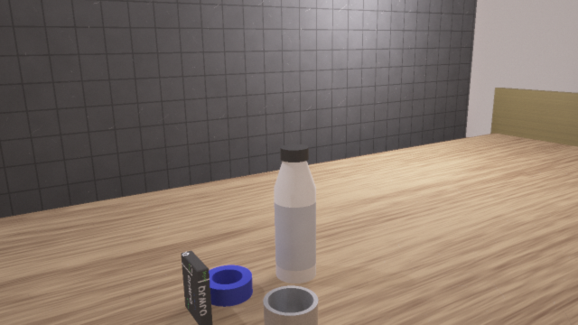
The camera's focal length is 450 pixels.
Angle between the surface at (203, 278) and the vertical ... 0°
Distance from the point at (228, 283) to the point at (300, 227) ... 100 mm
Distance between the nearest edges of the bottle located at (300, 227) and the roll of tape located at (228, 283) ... 34 mm
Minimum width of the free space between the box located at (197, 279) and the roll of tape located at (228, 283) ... 10 mm
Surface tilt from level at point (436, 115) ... 90°
